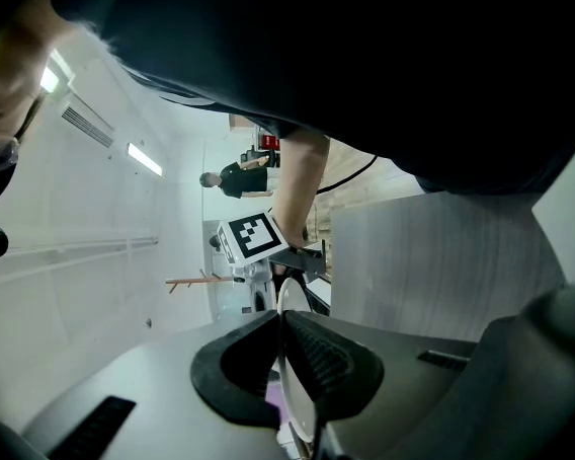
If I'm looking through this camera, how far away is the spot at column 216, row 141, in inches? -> 151.0 inches
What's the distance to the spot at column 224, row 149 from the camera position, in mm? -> 3915 millimeters
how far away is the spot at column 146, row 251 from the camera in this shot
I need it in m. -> 2.863 meters
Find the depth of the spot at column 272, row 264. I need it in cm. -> 18.5 centimeters
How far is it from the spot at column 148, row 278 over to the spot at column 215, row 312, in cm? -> 228.8 centimeters
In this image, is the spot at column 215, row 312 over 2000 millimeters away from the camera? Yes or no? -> Yes
